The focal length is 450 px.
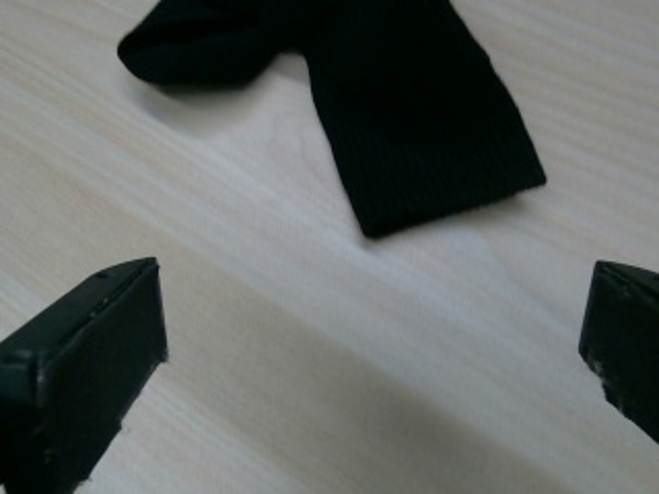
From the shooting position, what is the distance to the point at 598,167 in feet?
0.596

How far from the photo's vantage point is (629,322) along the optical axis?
0.076m

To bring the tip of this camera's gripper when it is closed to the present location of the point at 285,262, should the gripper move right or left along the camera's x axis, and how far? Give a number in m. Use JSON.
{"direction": "left", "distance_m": 0.026}

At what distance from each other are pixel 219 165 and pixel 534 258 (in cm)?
13.1

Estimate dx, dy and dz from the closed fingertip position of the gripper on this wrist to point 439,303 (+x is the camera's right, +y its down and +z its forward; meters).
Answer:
(0.030, 0.014, 0.050)

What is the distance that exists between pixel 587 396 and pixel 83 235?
0.640 ft

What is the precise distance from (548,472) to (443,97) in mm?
147

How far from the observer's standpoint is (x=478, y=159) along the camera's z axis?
7.12 inches

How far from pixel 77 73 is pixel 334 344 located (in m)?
0.178

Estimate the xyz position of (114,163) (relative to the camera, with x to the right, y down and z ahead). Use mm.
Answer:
(-92, -36, 192)

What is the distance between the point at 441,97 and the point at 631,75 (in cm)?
8.9

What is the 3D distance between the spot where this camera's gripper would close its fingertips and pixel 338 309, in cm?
5.4

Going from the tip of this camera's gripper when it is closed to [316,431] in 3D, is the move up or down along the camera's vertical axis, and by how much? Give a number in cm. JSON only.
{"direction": "down", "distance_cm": 5.4}

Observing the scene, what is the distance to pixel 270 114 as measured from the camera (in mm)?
199

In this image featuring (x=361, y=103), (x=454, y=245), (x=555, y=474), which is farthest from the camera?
(x=361, y=103)

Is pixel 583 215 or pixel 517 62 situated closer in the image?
pixel 583 215

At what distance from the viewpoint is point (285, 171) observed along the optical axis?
18.7cm

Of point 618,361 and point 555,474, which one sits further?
point 555,474

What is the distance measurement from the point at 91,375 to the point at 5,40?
23.7 centimetres

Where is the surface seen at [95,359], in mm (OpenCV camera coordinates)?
(-35, 17, 66)

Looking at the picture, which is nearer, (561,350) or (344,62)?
(561,350)

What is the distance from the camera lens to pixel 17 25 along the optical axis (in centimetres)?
22.8

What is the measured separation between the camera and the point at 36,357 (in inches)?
2.24

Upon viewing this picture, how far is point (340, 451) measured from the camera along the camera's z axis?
0.145 meters

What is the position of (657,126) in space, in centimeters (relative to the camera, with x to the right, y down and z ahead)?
(14.0, -5.1, 18.8)

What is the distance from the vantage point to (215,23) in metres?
0.197

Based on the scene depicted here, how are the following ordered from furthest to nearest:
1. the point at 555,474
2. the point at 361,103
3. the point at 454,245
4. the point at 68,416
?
1. the point at 361,103
2. the point at 454,245
3. the point at 555,474
4. the point at 68,416
